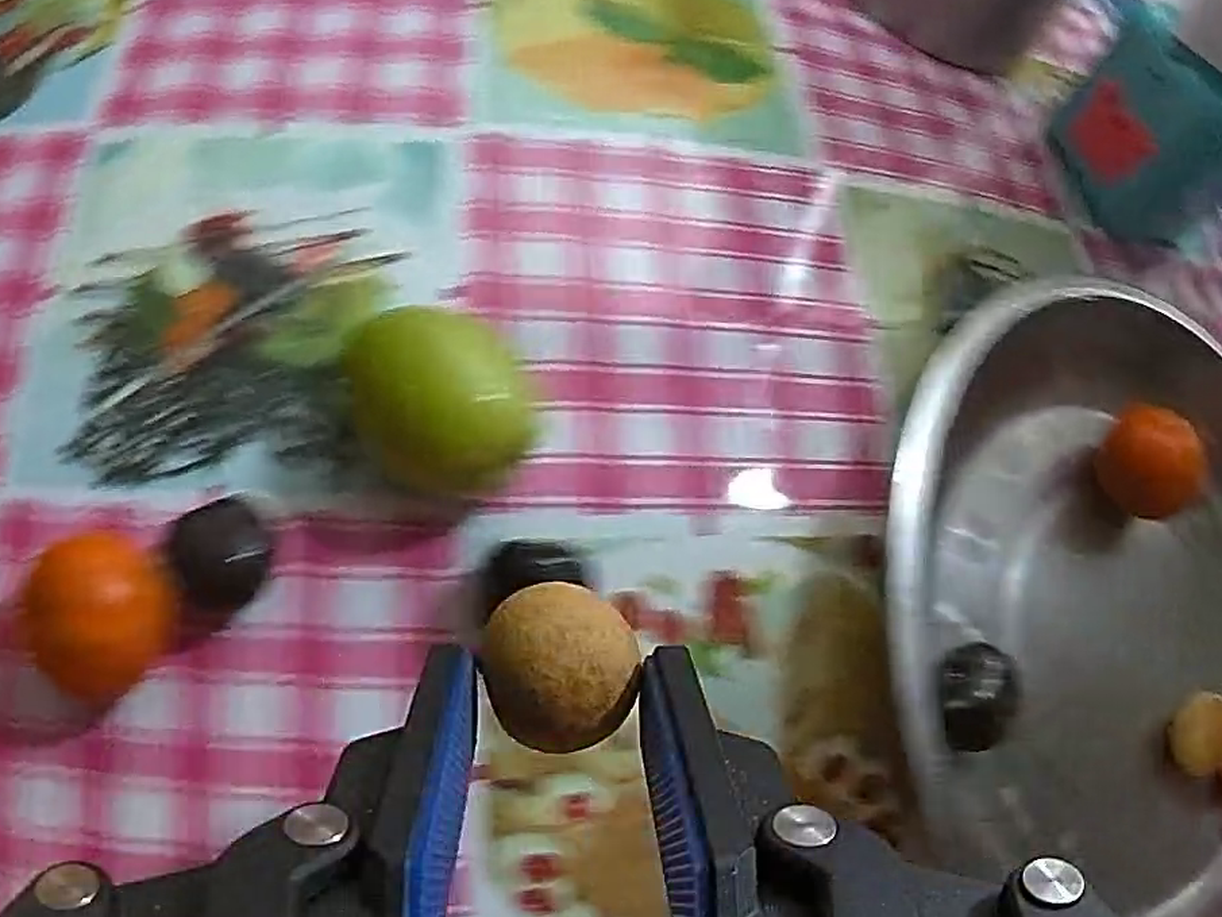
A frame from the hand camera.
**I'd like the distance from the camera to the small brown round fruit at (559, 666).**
0.12 m

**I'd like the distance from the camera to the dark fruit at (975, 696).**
0.18 m

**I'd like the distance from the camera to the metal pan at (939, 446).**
0.20 m

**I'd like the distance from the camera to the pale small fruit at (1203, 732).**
0.19 m

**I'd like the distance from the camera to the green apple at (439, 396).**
0.18 m

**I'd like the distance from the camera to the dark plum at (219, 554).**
0.17 m

